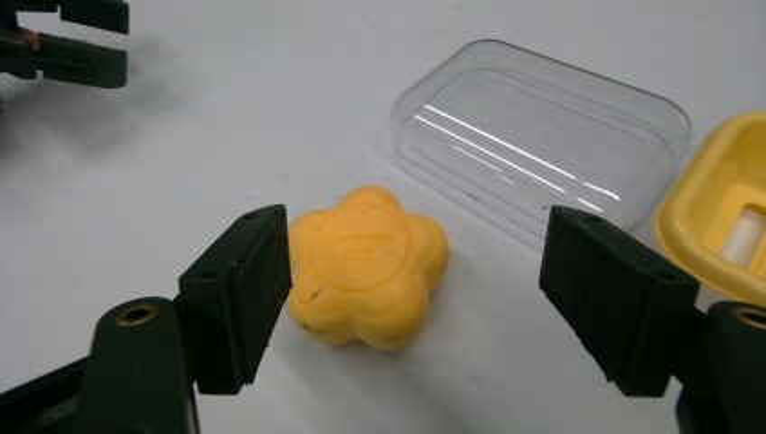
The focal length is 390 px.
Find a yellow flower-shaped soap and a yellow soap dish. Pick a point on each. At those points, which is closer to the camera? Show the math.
Yellow flower-shaped soap: at (367, 248), depth ≈ 14.1 cm
Yellow soap dish: at (710, 212), depth ≈ 16.3 cm
Compare the depths: 14.1 < 16.3
Closer: yellow flower-shaped soap
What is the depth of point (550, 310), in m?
0.157
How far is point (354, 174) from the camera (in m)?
0.211
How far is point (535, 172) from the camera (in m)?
0.199
